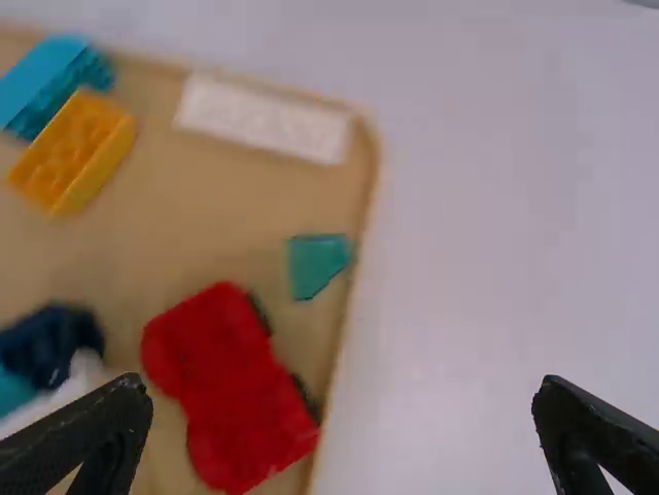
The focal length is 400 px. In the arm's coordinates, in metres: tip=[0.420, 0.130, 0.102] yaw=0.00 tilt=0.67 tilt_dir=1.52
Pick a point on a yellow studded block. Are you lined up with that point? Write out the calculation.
Yellow studded block: pixel (72, 154)
Going straight down, the gripper lands at: (330, 363)
Error right in the picture ≈ -0.137 m
Error up in the picture ≈ 0.108 m
Picture right, in the arm's axes = (cos(yaw), sin(yaw)) = (cos(0.00), sin(0.00)) = (1.000, 0.000)
Picture up, in the arm's axes = (-sin(yaw), cos(yaw)) = (0.000, 1.000)
Move = error right × picture right + error up × picture up = -0.137 × (1.000, 0.000) + 0.108 × (0.000, 1.000) = (-0.137, 0.108) m
New position = tip + move = (0.420, 0.130) + (-0.137, 0.108) = (0.283, 0.238) m
Distance to move = √((-0.137)² + 0.108²) = 0.174 m
Lined up (within 0.02 m)? 0.174 ≥ 0.02, so no
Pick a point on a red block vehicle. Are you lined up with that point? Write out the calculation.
Red block vehicle: pixel (232, 387)
Going straight down, the gripper lands at: (330, 363)
Error right in the picture ≈ -0.047 m
Error up in the picture ≈ -0.009 m
Picture right, in the arm's axes = (cos(yaw), sin(yaw)) = (cos(0.00), sin(0.00)) = (1.000, 0.000)
Picture up, in the arm's axes = (-sin(yaw), cos(yaw)) = (0.000, 1.000)
Move = error right × picture right + error up × picture up = -0.047 × (1.000, 0.000) + (-0.009) × (0.000, 1.000) = (-0.047, -0.009) m
New position = tip + move = (0.420, 0.130) + (-0.047, -0.009) = (0.373, 0.121) m
Distance to move = √((-0.047)² + (-0.009)²) = 0.048 m
Lined up (within 0.02 m)? 0.048 ≥ 0.02, so no
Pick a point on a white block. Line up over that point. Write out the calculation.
White block: pixel (265, 118)
Going straight down, the gripper lands at: (330, 363)
Error right in the picture ≈ -0.038 m
Error up in the picture ≈ 0.134 m
Picture right, in the arm's axes = (cos(yaw), sin(yaw)) = (cos(0.00), sin(0.00)) = (1.000, 0.000)
Picture up, in the arm's axes = (-sin(yaw), cos(yaw)) = (0.000, 1.000)
Move = error right × picture right + error up × picture up = -0.038 × (1.000, 0.000) + 0.134 × (0.000, 1.000) = (-0.038, 0.134) m
New position = tip + move = (0.420, 0.130) + (-0.038, 0.134) = (0.382, 0.264) m
Distance to move = √((-0.038)² + 0.134²) = 0.139 m
Lined up before moving (within 0.02 m)? 0.139 ≥ 0.02, so no
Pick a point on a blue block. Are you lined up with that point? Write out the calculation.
Blue block: pixel (51, 84)
Going straight down, the gripper lands at: (330, 363)
Error right in the picture ≈ -0.147 m
Error up in the picture ≈ 0.143 m
Picture right, in the arm's axes = (cos(yaw), sin(yaw)) = (cos(0.00), sin(0.00)) = (1.000, 0.000)
Picture up, in the arm's axes = (-sin(yaw), cos(yaw)) = (0.000, 1.000)
Move = error right × picture right + error up × picture up = -0.147 × (1.000, 0.000) + 0.143 × (0.000, 1.000) = (-0.147, 0.143) m
New position = tip + move = (0.420, 0.130) + (-0.147, 0.143) = (0.273, 0.273) m
Distance to move = √((-0.147)² + 0.143²) = 0.205 m
Lined up (within 0.02 m)? 0.205 ≥ 0.02, so no
